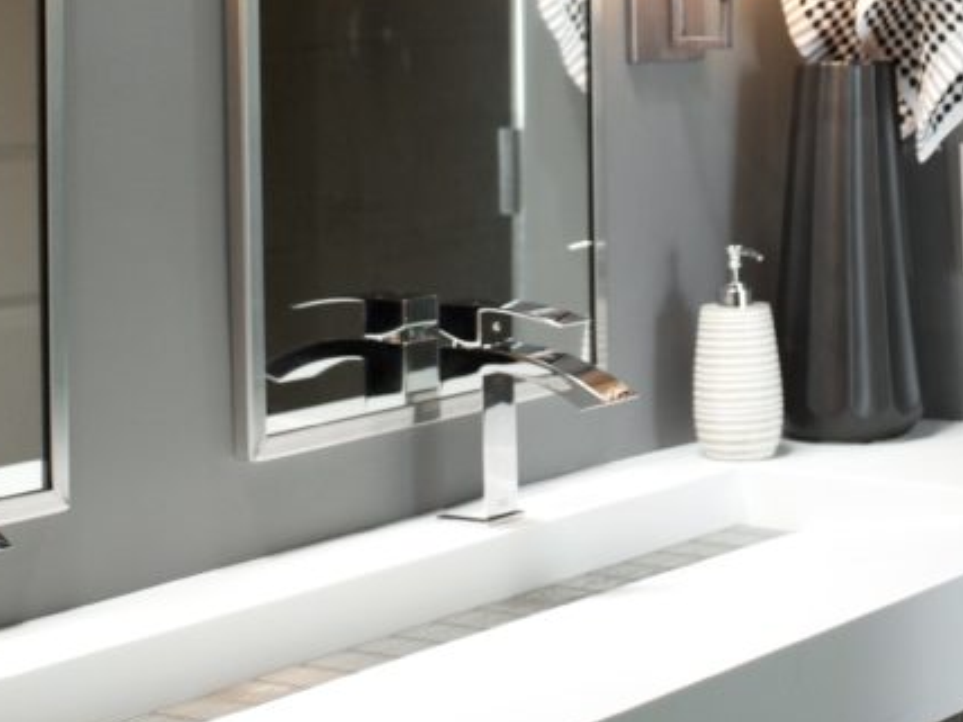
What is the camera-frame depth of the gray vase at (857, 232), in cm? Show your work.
Edges: (824, 65), (857, 445)
True span across the view ≈ 34.9 cm
Span in pixels = √((857 - 824)² + (445 - 65)²) = 381 px
Focal length ≈ 2610 px
Depth = focal length × true span / span in pixels = 2610 × 34.9 / 381 = 239.1 cm
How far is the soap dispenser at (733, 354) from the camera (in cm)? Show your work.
Edges: (737, 244), (737, 462)
True span across the view ≈ 19.5 cm
Span in pixels = 462 - 244 = 218 px
Depth = focal length × true span / span in pixels = 2610 × 19.5 / 218 = 233.5 cm
